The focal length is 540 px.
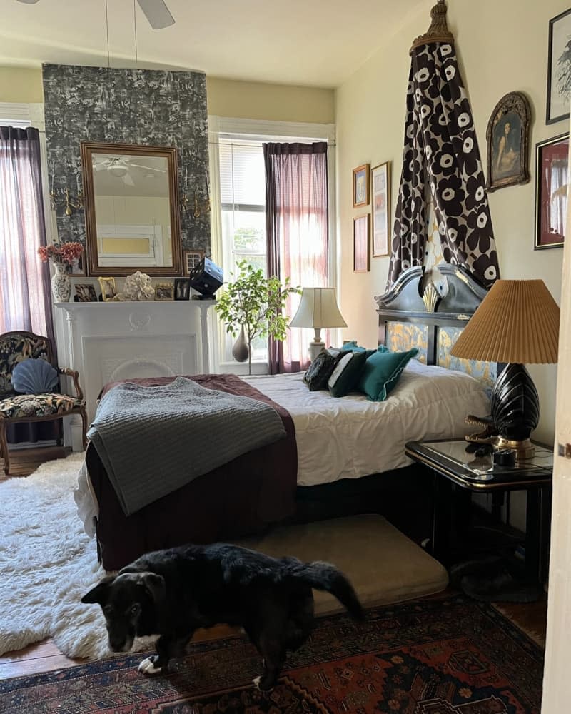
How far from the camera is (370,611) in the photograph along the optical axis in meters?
2.17

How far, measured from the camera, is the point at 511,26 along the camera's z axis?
110 inches

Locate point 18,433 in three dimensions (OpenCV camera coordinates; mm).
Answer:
(-2305, 663, 4645)

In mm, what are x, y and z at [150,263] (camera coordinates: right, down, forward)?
(-1179, -818, 4684)

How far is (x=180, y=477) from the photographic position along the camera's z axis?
2.36 meters

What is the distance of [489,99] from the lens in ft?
9.77

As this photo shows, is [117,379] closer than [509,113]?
No

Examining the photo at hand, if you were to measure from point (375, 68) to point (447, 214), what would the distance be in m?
1.83

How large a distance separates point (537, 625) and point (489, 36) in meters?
2.94

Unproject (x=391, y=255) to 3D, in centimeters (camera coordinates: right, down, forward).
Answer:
(79, -76, 403)

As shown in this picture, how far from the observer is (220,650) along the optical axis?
1.96 m

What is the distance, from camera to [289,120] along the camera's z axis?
4980 mm

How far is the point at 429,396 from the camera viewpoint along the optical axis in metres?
2.79

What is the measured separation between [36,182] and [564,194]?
402cm

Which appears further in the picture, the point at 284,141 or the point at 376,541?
the point at 284,141

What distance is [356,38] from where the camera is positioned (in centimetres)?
407

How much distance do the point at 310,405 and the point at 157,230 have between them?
258 centimetres

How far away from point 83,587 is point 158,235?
312 cm

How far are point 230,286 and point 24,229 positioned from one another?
1788mm

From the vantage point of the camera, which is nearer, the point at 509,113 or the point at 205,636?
the point at 205,636

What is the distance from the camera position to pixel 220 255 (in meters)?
5.07

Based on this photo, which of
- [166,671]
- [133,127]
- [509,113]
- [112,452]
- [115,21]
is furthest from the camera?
[133,127]

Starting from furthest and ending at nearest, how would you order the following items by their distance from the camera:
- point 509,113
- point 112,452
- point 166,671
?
point 509,113
point 112,452
point 166,671
